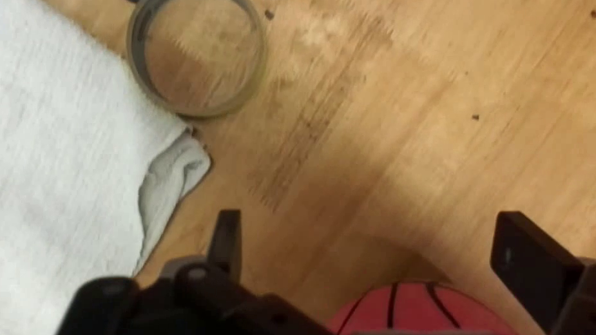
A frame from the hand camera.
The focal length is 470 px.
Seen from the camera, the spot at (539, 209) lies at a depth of 301 millimeters.
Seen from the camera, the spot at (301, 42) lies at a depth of 300 millimeters.
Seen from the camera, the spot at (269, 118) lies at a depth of 302 millimeters.
